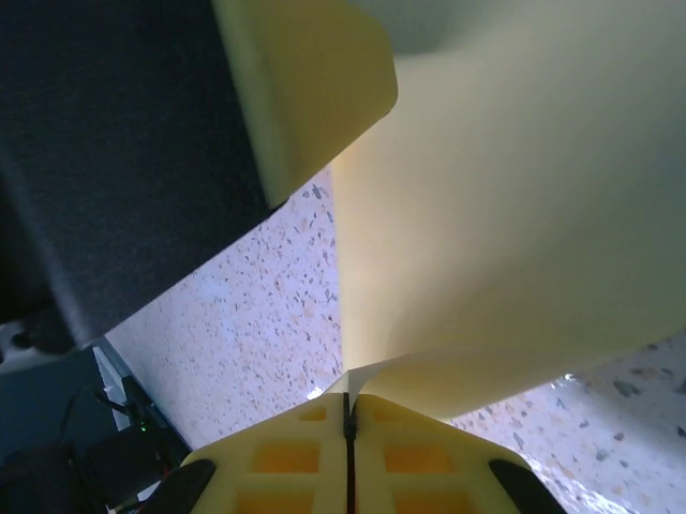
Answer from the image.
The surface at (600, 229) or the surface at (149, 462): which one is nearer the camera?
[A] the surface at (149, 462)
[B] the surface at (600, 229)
B
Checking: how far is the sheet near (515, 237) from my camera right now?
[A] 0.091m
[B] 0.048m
A
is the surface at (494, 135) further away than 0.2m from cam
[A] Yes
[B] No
B
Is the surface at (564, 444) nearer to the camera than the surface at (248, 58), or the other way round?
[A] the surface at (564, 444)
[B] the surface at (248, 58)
B
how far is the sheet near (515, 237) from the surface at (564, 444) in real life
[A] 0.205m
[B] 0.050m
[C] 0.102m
B
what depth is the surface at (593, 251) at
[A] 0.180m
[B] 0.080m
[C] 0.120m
B
